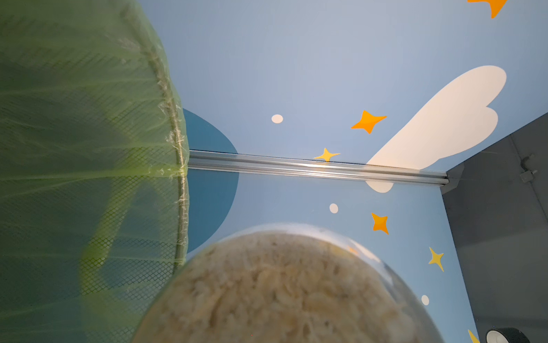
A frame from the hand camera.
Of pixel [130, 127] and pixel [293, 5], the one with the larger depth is pixel [293, 5].
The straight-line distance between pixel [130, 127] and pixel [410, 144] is 57.0 cm.
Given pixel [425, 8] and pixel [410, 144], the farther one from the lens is pixel [410, 144].
